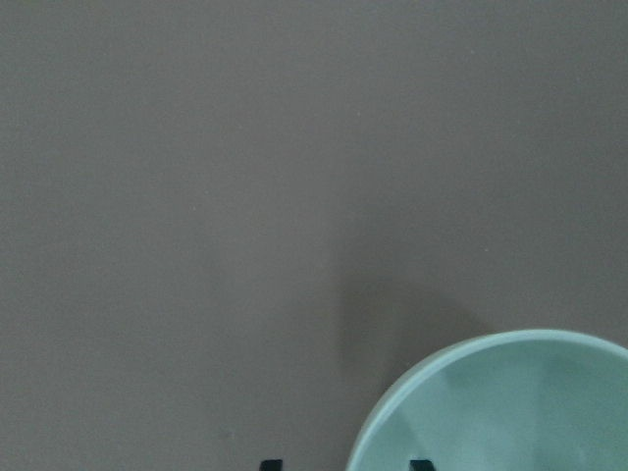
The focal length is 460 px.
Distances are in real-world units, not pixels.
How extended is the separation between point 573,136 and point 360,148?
0.10 metres

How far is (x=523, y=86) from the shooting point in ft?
0.68

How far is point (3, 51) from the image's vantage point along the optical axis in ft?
0.64

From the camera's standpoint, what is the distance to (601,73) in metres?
0.21

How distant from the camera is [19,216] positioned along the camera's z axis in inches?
7.56

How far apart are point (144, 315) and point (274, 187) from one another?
0.253 feet

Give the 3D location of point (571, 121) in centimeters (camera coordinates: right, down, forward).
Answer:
(11.8, -5.4, 20.8)

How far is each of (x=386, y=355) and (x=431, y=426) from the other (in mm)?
34

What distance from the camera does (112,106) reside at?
19.7cm

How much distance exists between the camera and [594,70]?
211mm

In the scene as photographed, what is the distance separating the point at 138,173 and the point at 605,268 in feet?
0.69

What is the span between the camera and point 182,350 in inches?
7.59

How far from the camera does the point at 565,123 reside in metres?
0.21

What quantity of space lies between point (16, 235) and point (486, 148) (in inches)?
8.14

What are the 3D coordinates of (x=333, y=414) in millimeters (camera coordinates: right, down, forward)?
(8, 75, 195)

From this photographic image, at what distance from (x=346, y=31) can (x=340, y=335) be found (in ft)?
0.44

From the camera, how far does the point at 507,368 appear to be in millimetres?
192

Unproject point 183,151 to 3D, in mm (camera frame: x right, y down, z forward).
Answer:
(-57, -37, 197)
